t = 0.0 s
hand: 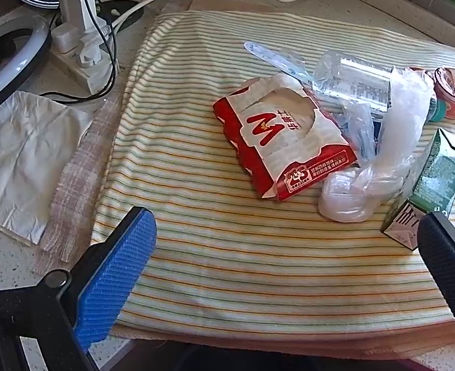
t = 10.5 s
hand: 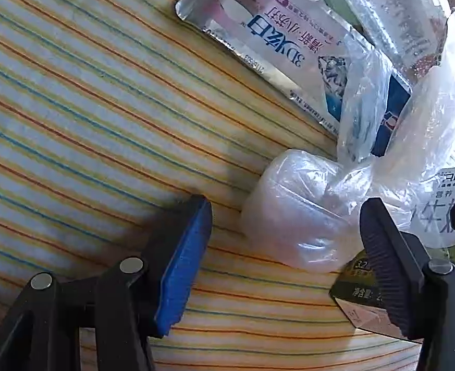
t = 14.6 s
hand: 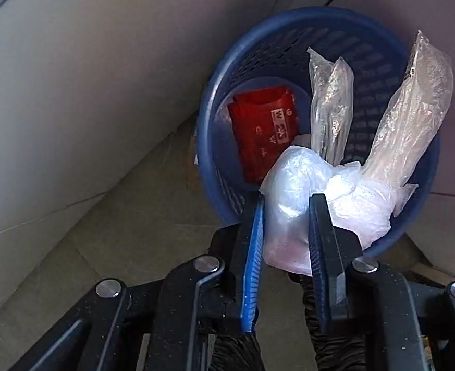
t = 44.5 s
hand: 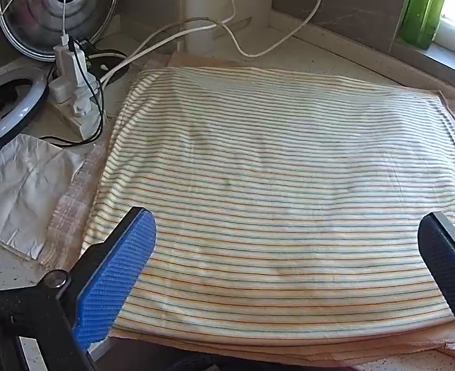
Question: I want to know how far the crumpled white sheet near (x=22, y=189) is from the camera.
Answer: approx. 16.2 in

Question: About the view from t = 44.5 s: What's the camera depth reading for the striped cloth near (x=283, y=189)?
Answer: approx. 16.4 in

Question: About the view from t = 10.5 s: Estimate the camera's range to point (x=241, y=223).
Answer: approx. 5.4 in

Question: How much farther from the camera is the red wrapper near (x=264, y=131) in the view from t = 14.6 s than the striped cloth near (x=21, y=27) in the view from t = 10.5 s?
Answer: 14.6 in

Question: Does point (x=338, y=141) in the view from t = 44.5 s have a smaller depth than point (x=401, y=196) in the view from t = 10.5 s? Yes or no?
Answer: no

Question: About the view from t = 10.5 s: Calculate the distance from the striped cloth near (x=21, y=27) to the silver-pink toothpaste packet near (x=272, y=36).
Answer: approx. 4.3 in

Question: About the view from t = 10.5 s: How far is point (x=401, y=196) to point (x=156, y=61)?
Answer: approx. 4.9 in

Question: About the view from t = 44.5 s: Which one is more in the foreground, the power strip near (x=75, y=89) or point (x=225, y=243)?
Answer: point (x=225, y=243)

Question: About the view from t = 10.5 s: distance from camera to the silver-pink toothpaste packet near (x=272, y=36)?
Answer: approx. 5.4 in

